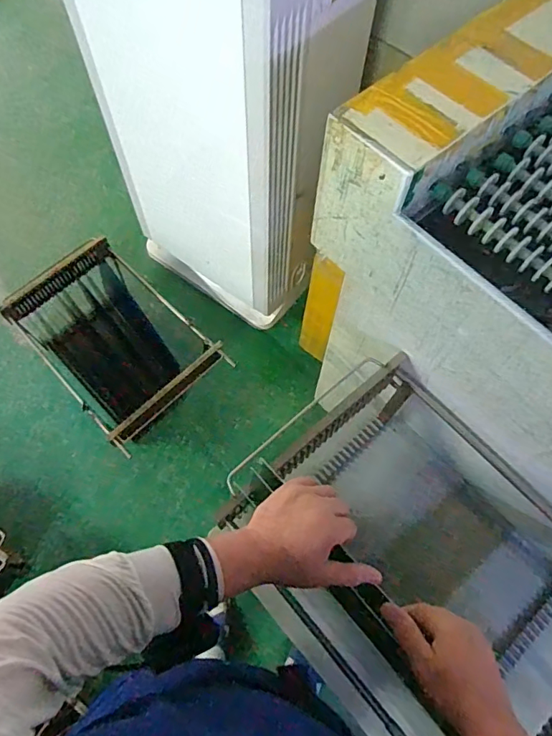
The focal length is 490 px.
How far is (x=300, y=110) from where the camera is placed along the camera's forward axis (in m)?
1.006

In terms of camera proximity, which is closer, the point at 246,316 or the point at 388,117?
the point at 388,117

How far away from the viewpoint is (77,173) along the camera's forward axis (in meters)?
1.997

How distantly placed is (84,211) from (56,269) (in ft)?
1.534

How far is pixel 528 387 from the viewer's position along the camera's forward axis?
2.222ft

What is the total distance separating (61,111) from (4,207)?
543mm

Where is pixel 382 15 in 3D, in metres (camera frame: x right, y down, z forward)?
(0.243, -0.810, 1.118)

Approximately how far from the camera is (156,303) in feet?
5.865

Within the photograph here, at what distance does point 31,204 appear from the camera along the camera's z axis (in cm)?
194.9

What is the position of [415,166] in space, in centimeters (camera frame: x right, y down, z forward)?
(17.0, -24.7, 60.4)

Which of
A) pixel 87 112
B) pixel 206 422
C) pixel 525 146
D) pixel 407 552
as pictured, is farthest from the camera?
pixel 87 112

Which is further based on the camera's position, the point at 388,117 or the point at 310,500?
the point at 388,117

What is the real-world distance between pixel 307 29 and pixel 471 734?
101.6 centimetres

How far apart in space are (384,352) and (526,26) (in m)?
0.545

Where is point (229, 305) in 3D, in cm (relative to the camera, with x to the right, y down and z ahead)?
(-16.5, -21.9, 170.9)

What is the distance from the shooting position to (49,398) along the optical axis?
64.72 inches

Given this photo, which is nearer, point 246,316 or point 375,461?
point 375,461

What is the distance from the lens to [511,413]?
0.752 meters

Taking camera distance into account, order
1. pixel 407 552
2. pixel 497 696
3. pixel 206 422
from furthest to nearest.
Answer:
pixel 206 422 > pixel 407 552 > pixel 497 696

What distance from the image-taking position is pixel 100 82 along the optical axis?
1203 millimetres

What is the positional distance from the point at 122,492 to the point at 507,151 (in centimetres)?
133.9

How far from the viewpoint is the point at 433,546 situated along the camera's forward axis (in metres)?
1.012

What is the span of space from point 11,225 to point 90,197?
32.7 cm
